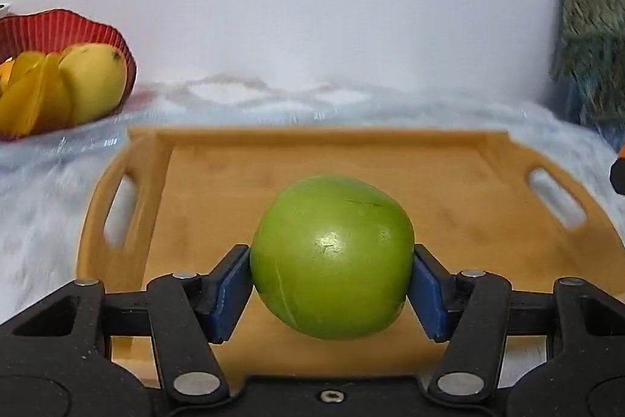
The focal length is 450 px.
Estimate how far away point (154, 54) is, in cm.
65.5
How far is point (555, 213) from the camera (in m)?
0.351
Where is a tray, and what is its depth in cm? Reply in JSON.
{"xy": [204, 184], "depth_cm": 35.2}
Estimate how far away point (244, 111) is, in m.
0.540
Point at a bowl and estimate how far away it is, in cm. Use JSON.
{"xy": [53, 29], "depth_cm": 48.8}
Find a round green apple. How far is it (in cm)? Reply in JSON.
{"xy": [332, 253], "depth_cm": 12.6}
